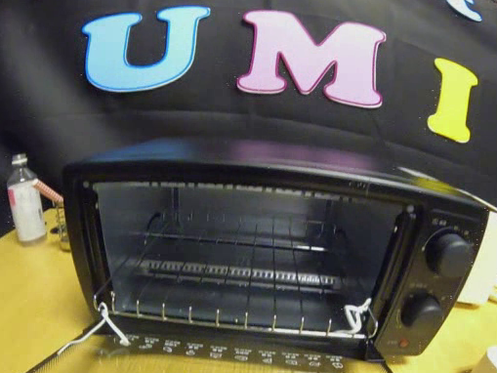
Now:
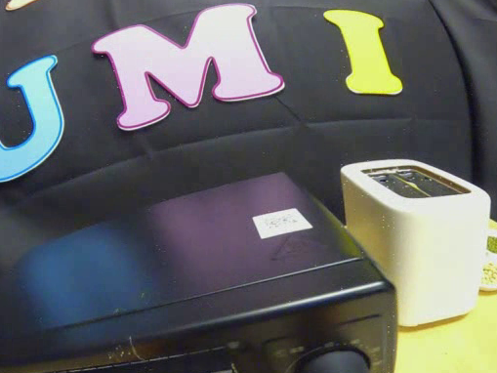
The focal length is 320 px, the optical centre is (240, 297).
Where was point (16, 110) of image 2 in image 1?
[153, 38]
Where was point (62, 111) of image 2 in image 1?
[194, 54]
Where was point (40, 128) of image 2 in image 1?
[168, 60]
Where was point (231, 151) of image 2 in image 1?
[318, 139]
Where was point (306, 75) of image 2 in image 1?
[400, 103]
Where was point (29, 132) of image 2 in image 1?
[157, 59]
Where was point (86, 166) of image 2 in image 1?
[191, 105]
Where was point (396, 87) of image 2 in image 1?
[465, 137]
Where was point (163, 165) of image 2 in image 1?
[259, 129]
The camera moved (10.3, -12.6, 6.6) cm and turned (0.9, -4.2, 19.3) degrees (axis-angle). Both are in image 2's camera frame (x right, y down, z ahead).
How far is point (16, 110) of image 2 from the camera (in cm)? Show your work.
Match in image 1: (153, 38)
Lens distortion: too large to triangulate
Depth by eye ≈ 45.8 cm
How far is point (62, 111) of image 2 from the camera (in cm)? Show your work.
Match in image 1: (194, 54)
Lens distortion: too large to triangulate
Depth by eye ≈ 49.3 cm
